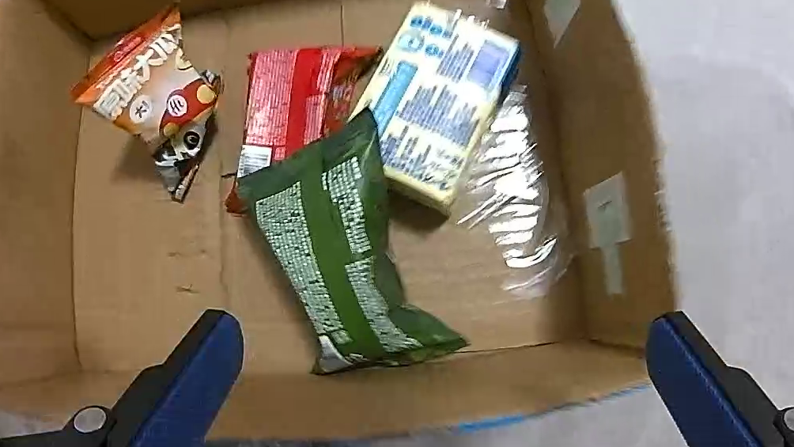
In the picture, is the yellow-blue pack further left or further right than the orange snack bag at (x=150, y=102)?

right

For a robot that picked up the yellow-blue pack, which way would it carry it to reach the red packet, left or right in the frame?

left

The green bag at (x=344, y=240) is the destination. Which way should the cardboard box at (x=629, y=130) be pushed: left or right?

left

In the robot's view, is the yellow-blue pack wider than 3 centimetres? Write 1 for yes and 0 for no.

1

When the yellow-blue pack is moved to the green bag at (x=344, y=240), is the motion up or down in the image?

down

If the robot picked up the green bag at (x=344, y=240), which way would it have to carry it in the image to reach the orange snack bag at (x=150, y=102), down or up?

up

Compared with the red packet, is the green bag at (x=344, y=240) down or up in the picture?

down

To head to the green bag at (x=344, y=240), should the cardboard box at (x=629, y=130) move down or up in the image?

down

